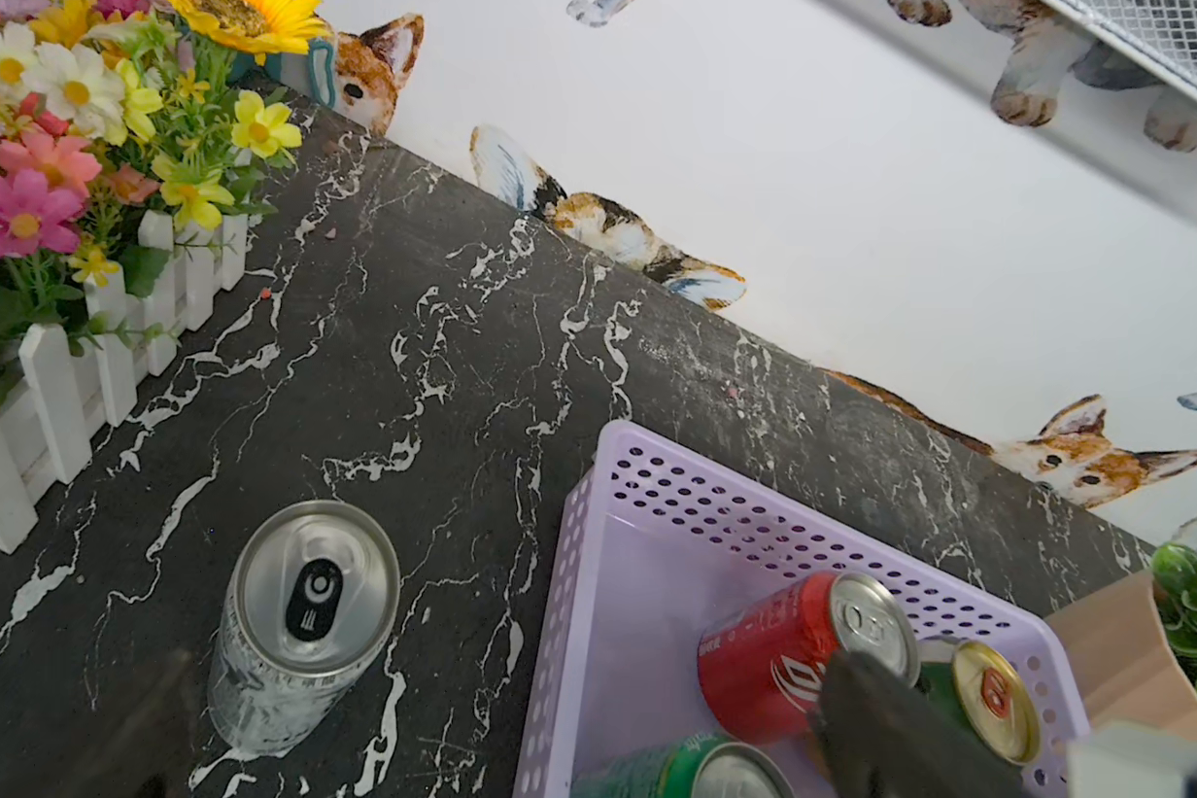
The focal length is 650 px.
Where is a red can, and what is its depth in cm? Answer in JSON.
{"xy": [767, 653], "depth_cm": 35.5}
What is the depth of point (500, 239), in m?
0.572
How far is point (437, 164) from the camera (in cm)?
62.8
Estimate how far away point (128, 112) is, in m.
0.269
